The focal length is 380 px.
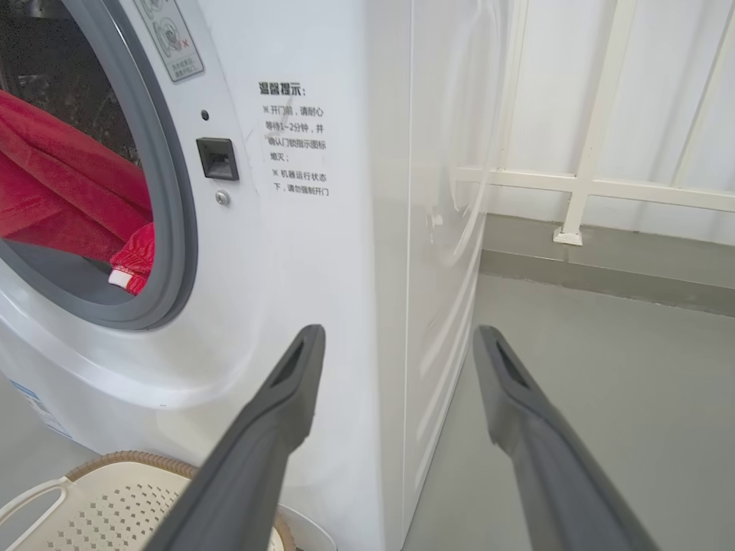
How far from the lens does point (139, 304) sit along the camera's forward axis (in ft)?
1.073

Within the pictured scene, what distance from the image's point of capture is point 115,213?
36.4 centimetres

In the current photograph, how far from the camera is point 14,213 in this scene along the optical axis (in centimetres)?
31.4

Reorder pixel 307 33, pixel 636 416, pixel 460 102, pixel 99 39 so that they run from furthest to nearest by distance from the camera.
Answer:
pixel 636 416, pixel 460 102, pixel 99 39, pixel 307 33

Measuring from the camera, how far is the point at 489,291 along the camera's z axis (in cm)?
99.3

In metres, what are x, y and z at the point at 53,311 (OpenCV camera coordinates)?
(-0.340, 0.039, 0.411)

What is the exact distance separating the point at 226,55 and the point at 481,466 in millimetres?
591

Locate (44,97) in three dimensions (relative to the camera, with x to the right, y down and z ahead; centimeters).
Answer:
(-39.2, -21.6, 47.4)

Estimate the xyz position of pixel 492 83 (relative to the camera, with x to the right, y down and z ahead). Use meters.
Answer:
(0.143, -0.219, 0.437)

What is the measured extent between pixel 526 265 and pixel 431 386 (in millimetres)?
724

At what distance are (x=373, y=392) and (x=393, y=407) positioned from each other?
0.144ft

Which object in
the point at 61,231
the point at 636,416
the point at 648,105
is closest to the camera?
the point at 61,231

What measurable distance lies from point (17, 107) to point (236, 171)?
0.710 feet

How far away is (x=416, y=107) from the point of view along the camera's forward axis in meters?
0.206

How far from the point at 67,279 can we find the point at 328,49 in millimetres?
395

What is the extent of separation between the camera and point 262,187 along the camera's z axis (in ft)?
0.633

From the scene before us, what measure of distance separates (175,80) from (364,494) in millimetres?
320

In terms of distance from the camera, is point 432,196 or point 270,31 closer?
point 270,31

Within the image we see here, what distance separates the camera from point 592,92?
3.356 feet

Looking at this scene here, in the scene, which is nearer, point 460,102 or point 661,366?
point 460,102

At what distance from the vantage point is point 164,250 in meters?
0.276

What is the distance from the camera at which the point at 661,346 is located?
0.773m
